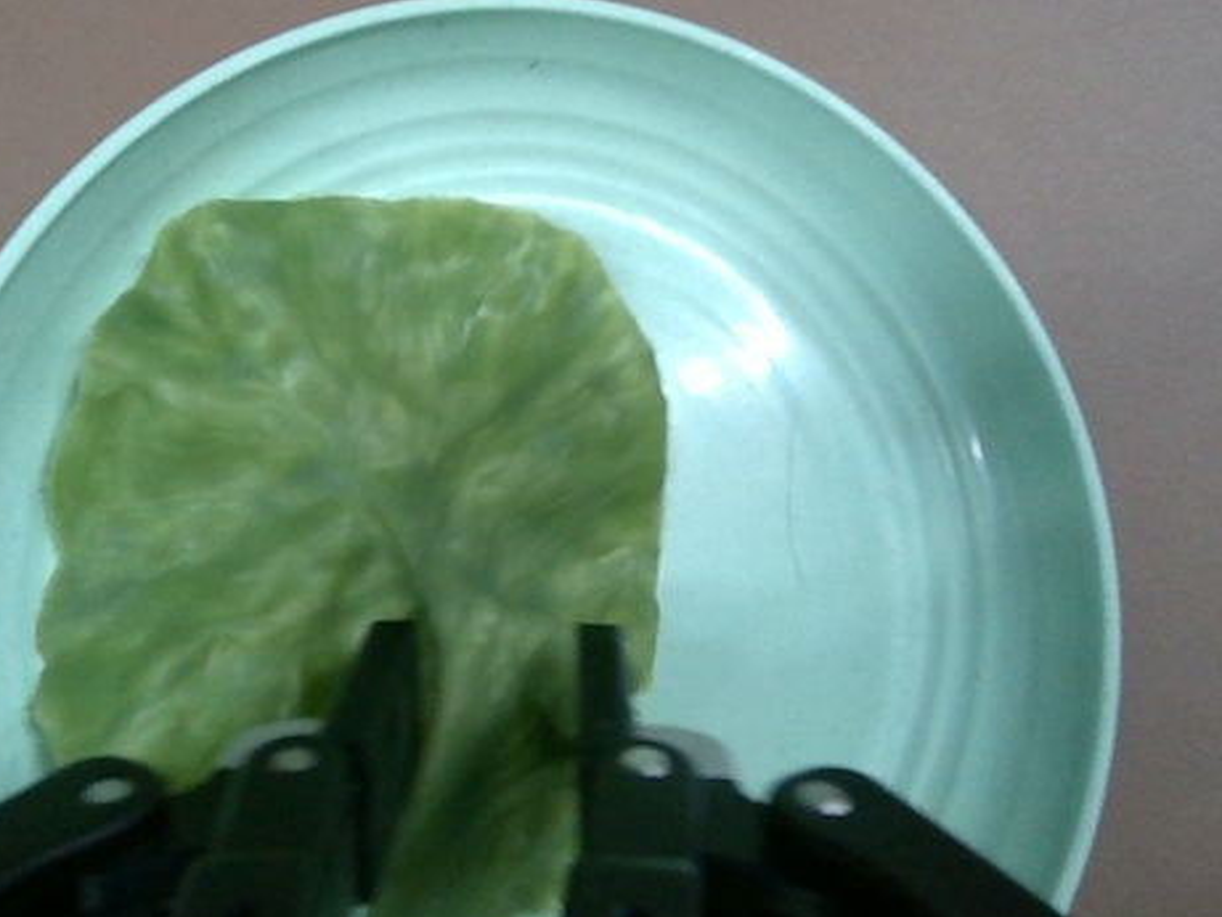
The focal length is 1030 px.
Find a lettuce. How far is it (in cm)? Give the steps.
Pixel: (353, 409)
Edges: (57, 548), (652, 590)
Size in the image = sqrt((652 - 57)**2 + (590 - 548)**2) = 596 px
Physical size ~ 9.2 cm
Distance from the camera = focal length * physical size / size in the image = 1030 * 9.2 / 596 = 15.9 cm
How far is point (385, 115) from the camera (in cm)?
18.1
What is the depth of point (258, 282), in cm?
16.6
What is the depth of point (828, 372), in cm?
19.7
